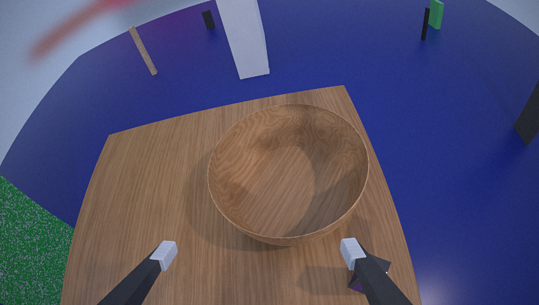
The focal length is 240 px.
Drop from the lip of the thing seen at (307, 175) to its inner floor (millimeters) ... 93
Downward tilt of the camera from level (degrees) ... 50
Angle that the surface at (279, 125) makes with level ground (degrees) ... 78
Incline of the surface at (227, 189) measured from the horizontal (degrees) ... 73
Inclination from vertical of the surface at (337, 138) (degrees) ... 13
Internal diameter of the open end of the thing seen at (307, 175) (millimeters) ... 240
